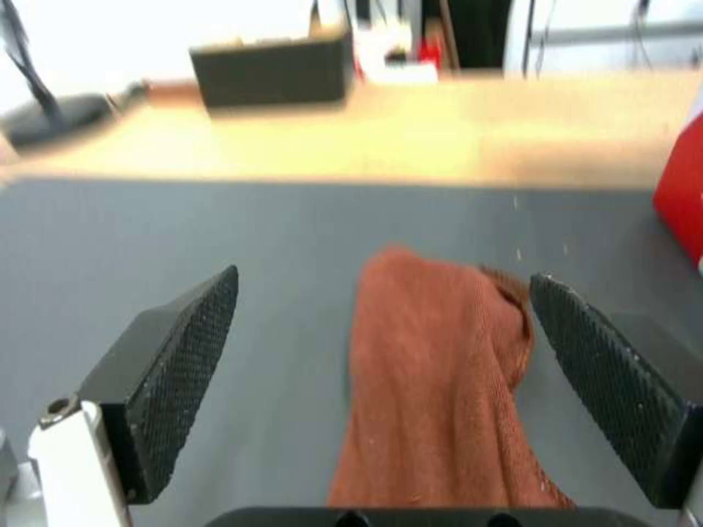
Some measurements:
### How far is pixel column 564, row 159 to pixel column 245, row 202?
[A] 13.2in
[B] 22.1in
A

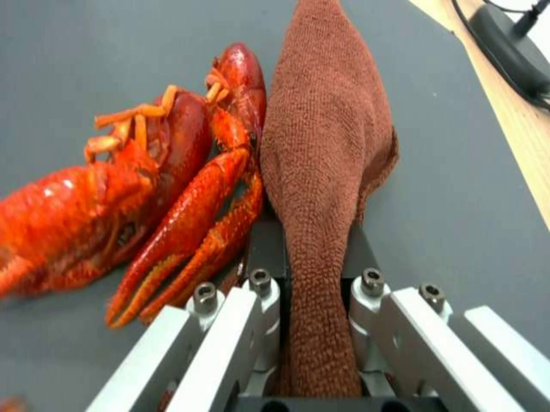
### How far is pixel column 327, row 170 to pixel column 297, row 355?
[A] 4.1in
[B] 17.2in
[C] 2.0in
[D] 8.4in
C

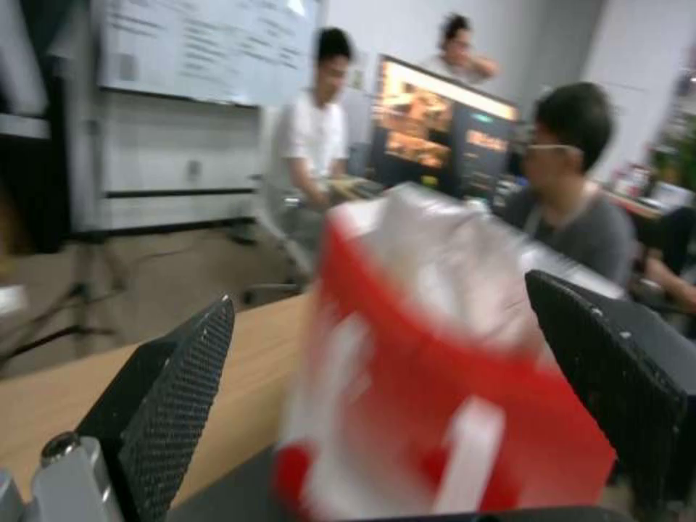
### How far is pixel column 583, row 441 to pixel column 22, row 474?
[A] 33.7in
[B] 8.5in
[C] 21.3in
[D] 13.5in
C

